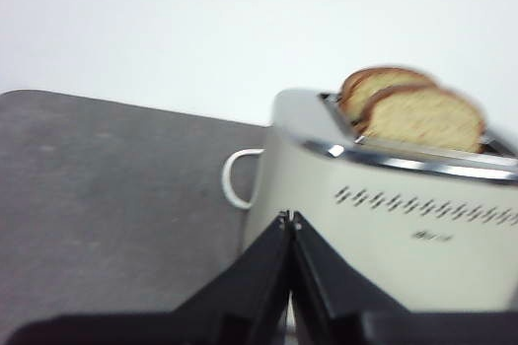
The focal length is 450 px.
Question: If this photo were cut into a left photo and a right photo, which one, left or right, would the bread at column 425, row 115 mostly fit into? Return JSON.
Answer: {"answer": "right"}

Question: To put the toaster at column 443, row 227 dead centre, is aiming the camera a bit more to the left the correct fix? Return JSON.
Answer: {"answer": "no"}

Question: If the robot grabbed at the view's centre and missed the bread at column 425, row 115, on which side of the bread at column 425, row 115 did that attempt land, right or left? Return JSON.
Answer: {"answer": "left"}

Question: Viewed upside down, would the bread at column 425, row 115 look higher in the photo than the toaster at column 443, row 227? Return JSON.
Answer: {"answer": "no"}

